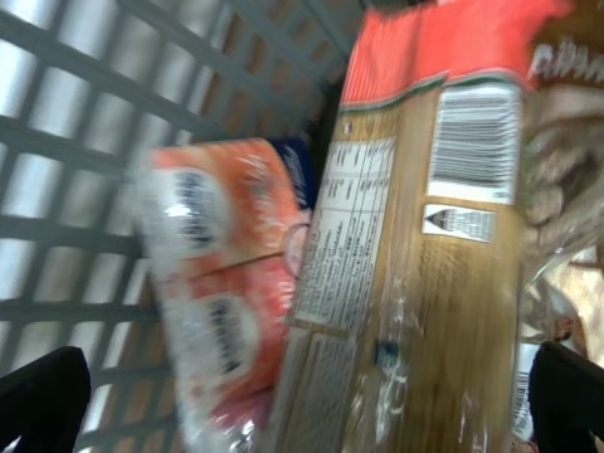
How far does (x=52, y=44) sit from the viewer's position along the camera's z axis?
0.15 metres

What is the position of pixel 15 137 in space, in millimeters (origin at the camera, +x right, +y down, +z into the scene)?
(-112, -35, 153)

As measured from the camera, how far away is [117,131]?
0.595ft

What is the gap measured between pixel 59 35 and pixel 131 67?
30 millimetres

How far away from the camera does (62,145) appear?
0.17 metres

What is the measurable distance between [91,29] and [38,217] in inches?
3.19

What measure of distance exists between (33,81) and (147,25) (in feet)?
0.18

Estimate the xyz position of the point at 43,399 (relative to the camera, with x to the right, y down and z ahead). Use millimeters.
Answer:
(-51, 34, 78)

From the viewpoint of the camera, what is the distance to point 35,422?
76mm

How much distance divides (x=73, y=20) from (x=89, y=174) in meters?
0.06

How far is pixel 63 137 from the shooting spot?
16.6 centimetres

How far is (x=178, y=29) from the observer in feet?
0.62

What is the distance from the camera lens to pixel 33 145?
0.16 meters

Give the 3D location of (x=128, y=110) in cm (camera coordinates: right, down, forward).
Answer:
(-7.9, -5.3, 18.3)

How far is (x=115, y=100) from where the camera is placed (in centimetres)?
17.7

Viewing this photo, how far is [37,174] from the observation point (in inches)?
6.38
